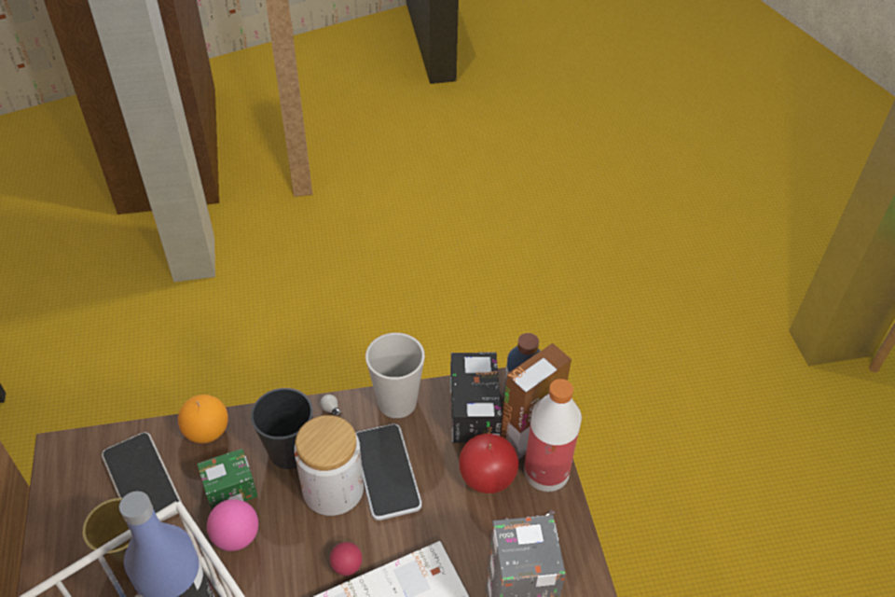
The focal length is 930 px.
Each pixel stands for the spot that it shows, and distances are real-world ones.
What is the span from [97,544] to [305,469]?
278 millimetres

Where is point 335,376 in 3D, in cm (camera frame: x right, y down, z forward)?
(-31.6, 21.9, 260.6)

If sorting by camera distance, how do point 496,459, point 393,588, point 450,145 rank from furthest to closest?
point 450,145 > point 496,459 > point 393,588

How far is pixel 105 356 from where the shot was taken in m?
2.64

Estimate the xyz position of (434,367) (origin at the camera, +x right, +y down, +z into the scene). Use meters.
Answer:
(-0.036, 0.197, 2.631)

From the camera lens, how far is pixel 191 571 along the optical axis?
1.05 meters

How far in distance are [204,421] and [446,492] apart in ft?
1.17

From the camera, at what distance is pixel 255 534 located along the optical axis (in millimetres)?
1238

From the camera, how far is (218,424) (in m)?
1.33

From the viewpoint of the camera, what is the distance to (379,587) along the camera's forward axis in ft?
3.88

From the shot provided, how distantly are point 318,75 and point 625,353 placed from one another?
5.496 feet

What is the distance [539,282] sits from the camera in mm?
2856

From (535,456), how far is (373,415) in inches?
10.58

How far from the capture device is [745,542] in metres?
2.29

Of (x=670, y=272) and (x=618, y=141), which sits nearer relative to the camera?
(x=670, y=272)

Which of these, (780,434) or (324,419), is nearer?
(324,419)

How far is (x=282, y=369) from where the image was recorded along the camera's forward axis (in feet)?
8.59

